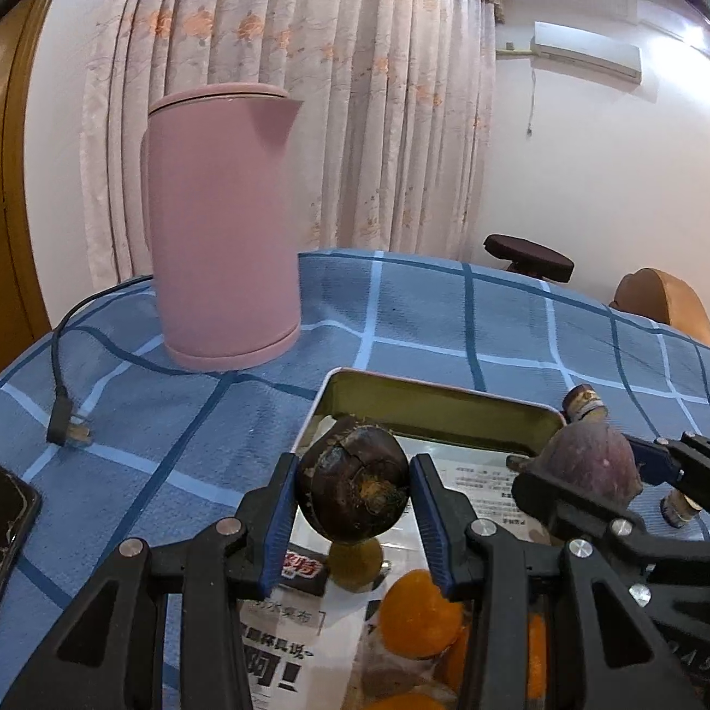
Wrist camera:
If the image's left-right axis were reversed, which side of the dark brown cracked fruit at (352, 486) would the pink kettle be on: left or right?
right

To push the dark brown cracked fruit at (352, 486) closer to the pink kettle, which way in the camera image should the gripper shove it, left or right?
left

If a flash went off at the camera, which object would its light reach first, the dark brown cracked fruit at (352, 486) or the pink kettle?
the dark brown cracked fruit

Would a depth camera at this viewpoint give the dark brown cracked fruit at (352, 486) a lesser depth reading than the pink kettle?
yes

